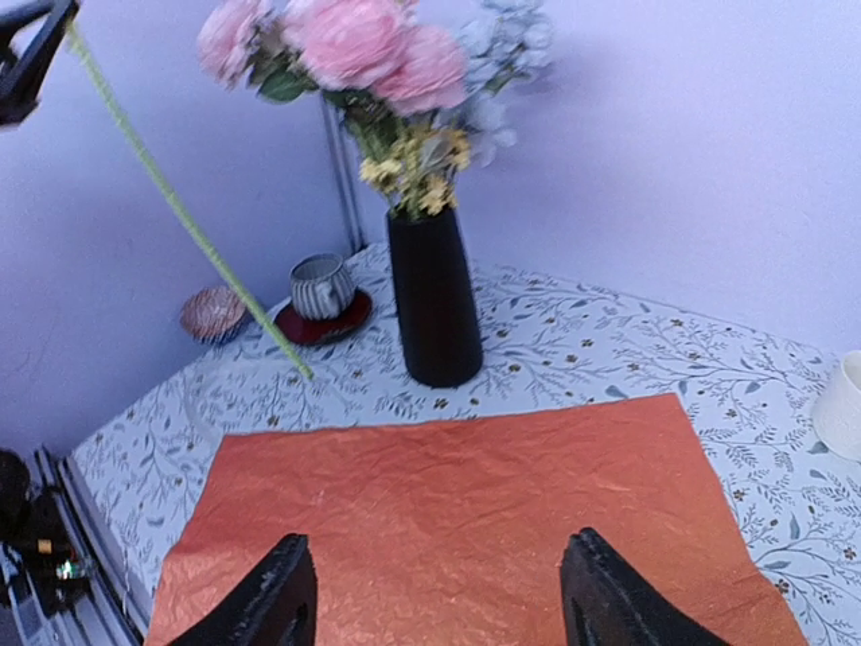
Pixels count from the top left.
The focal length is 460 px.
the tall black vase at (440, 337) grip opening: 85 mm
the white mug at (320, 281) real width: 94 mm
camera proximity the white mug at (320, 281) vs the orange sheet at (440, 524): the orange sheet
